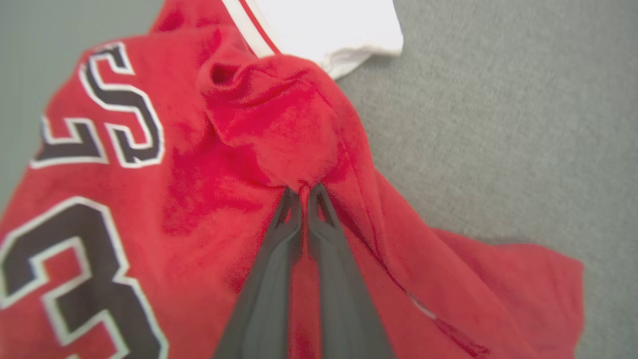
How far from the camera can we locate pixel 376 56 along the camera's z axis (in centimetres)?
17.5

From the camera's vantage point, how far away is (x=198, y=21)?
0.545ft

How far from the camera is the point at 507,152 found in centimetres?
15.4

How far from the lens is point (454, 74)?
0.168 meters

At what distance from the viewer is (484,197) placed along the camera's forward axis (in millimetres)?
149

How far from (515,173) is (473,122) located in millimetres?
41

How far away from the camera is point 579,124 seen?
155 millimetres

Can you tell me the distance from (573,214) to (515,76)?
0.321 ft

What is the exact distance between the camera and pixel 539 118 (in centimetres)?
15.8

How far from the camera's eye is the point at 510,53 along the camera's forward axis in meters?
0.170

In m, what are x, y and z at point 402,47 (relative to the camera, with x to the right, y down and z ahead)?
(0.062, -0.091, 0.176)

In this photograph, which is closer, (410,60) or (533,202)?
(533,202)

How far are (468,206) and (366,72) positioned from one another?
11.1 centimetres

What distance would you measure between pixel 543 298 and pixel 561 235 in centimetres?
4.4

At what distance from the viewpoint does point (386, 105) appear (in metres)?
0.166

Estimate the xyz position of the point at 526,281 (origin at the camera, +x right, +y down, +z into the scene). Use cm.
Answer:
(11.9, 6.3, 13.4)

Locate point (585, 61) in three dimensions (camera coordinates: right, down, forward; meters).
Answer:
(0.198, -0.082, 0.167)

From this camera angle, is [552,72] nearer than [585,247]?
No

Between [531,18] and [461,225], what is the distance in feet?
0.569
